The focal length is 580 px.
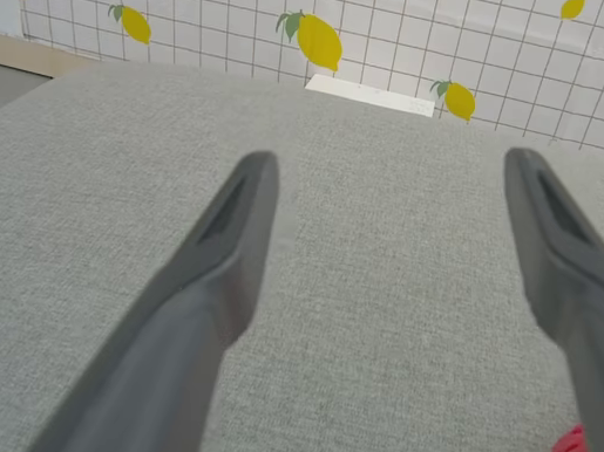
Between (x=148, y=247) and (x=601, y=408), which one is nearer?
(x=601, y=408)

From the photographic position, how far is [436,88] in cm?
92.3

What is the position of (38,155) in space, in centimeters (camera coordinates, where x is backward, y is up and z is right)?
(-36.9, 4.6, -16.3)

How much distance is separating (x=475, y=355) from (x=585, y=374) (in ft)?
0.644

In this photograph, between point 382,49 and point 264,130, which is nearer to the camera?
point 264,130

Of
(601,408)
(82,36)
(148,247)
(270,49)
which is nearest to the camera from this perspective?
(601,408)

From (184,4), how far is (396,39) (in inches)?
14.69

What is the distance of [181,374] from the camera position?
7.5cm

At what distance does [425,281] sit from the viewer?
11.52 inches

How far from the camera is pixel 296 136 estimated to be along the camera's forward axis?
397mm

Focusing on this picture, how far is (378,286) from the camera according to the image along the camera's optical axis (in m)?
0.289

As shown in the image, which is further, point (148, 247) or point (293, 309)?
point (148, 247)

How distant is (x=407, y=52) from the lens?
35.39 inches

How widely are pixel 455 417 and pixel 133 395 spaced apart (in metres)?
0.196

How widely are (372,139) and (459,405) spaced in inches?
8.20

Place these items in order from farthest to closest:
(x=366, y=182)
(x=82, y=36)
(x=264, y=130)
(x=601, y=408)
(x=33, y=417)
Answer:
1. (x=82, y=36)
2. (x=264, y=130)
3. (x=366, y=182)
4. (x=33, y=417)
5. (x=601, y=408)

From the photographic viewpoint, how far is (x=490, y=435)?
0.767 feet

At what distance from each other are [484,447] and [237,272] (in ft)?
0.596

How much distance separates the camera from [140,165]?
36.0 centimetres

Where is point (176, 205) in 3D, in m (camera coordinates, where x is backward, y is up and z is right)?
(-0.330, 0.013, -0.070)

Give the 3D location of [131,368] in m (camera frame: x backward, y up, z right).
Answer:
(-0.072, -0.016, -0.019)

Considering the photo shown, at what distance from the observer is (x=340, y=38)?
0.919 metres

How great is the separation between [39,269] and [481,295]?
0.214 metres
